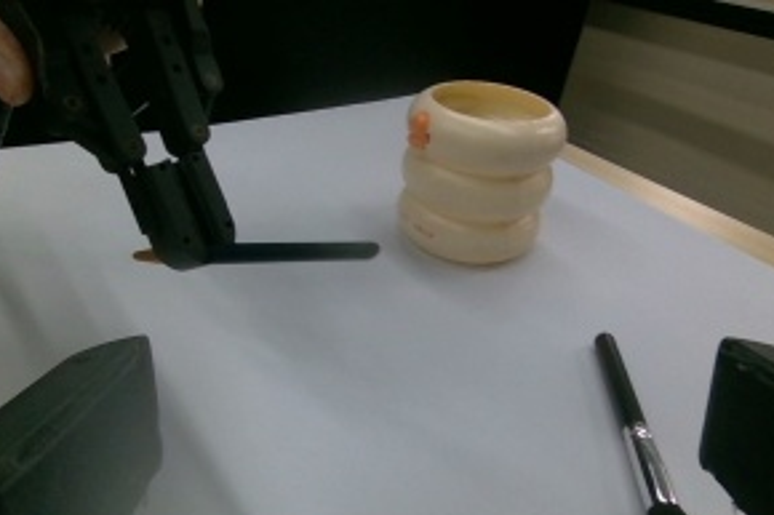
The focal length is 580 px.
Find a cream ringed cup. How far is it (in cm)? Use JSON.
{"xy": [481, 166], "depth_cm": 34.9}
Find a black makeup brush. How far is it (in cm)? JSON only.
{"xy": [639, 452], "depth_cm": 26.4}
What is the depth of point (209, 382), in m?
0.293
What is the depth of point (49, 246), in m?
0.381
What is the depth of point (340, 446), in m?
0.266
